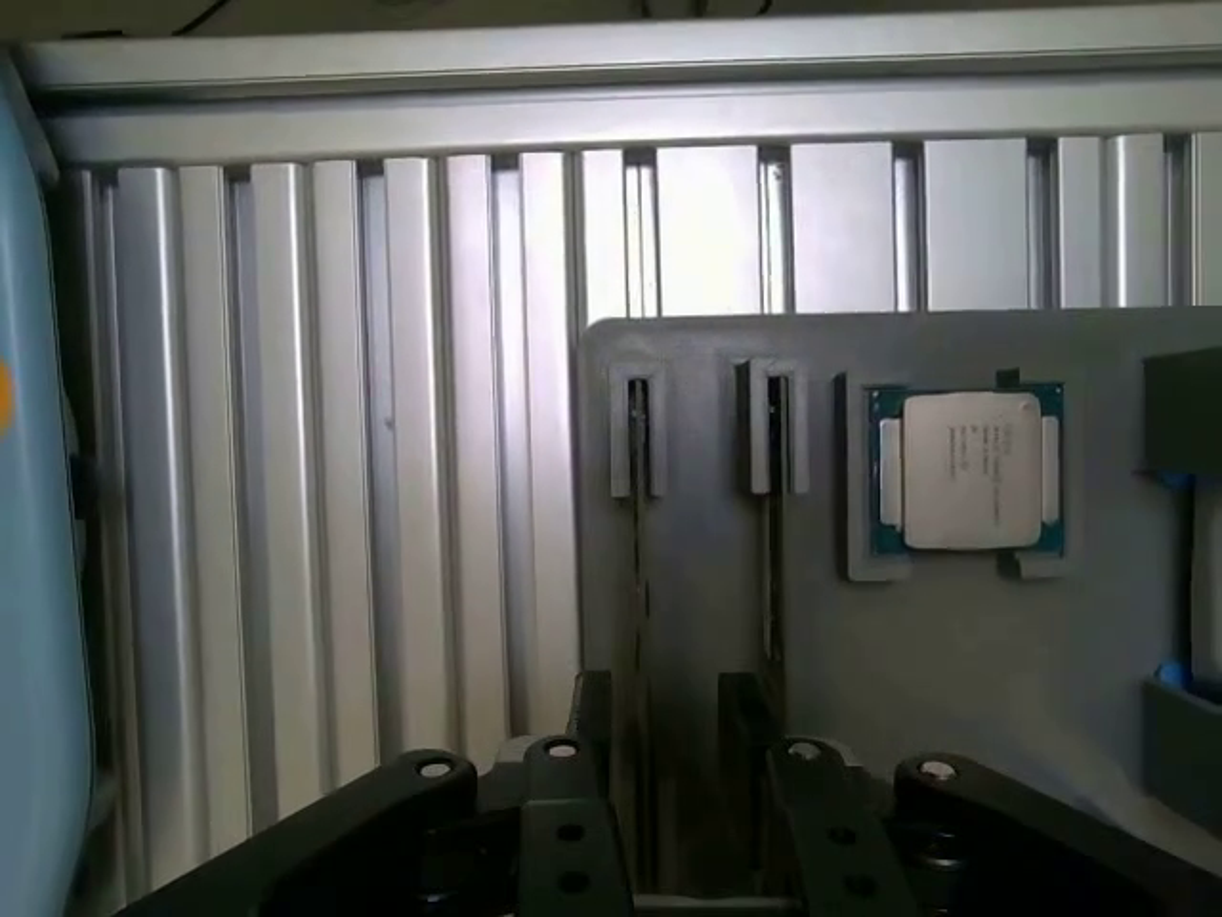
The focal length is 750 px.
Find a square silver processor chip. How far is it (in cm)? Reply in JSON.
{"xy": [974, 444], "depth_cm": 20.1}
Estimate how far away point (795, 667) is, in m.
0.217
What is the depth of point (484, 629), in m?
0.228
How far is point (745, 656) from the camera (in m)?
0.217
